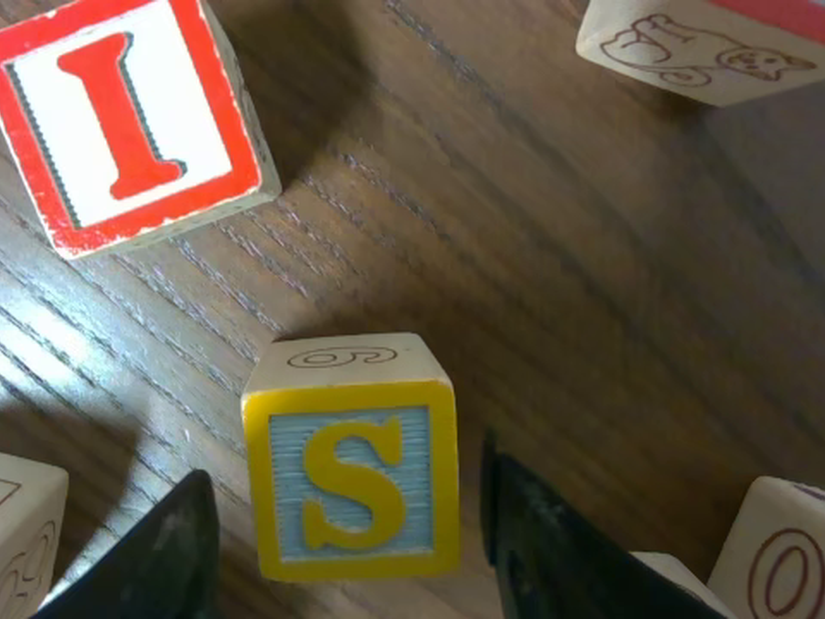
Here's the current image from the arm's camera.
Checking alignment with the pale wooden cube near <805, 559>: does the arm go left or right?
Answer: From what I can see, right.
In the gripper's own frame, where vertically is the pale wooden cube near <805, 559> compared with the gripper's line of pointing?
Answer: Should be 9 mm down.
